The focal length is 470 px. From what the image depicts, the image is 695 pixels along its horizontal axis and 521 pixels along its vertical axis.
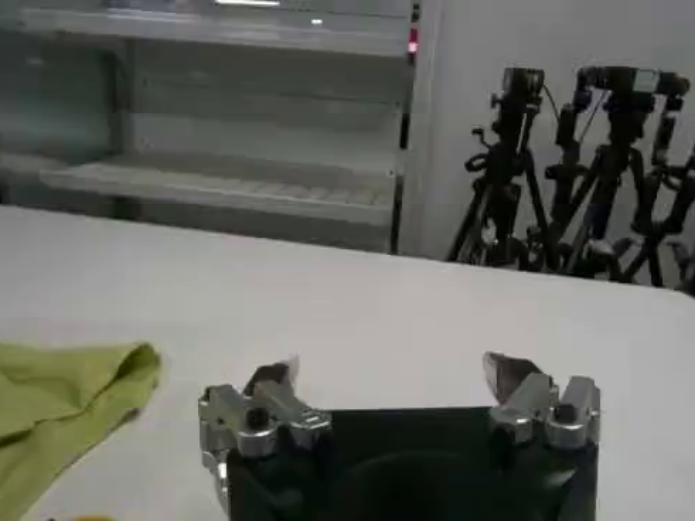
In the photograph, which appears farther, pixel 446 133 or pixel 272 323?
pixel 446 133

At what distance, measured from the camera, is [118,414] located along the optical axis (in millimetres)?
324

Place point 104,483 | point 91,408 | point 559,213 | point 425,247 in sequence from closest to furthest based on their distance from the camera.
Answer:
point 104,483, point 91,408, point 559,213, point 425,247

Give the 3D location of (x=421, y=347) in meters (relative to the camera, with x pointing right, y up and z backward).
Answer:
(0.068, -0.079, -0.422)

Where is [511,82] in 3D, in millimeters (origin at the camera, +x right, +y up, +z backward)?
(362, 390, -1010)

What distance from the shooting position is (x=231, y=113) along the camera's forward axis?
4.796 feet

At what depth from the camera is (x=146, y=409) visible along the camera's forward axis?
33.4cm

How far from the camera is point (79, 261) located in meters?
0.57

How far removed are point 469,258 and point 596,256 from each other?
342mm

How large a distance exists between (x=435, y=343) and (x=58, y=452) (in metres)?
0.29

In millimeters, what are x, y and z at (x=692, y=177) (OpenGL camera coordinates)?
(906, 218, -1155)

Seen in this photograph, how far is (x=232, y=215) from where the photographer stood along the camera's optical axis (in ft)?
5.00

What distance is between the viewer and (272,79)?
140.4 centimetres

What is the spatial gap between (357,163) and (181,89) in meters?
0.58

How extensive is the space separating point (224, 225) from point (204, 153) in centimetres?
23.4

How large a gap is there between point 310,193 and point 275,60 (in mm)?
458

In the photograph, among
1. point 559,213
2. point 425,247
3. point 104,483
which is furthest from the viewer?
point 425,247

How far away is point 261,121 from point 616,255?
1.08 meters

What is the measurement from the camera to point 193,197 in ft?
3.85

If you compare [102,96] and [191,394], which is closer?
[191,394]

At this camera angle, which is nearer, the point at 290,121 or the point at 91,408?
the point at 91,408

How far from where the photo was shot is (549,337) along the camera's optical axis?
44.9cm

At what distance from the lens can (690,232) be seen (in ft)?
4.29
